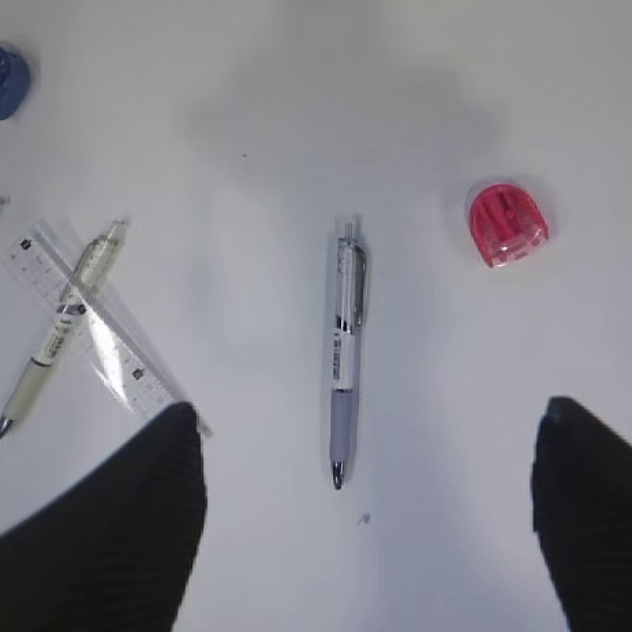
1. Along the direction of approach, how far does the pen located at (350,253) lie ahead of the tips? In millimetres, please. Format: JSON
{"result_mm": 242}
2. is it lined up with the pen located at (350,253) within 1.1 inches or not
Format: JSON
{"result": false}
